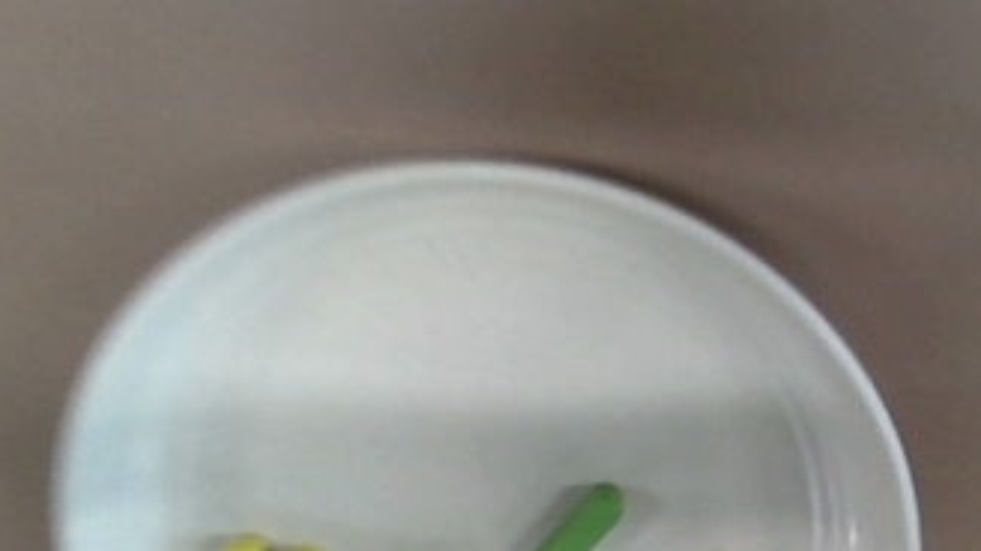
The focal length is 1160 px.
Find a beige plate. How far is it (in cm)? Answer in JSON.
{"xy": [459, 309], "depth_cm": 26.8}
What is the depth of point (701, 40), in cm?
24.7
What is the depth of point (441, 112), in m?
0.255
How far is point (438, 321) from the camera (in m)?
0.269
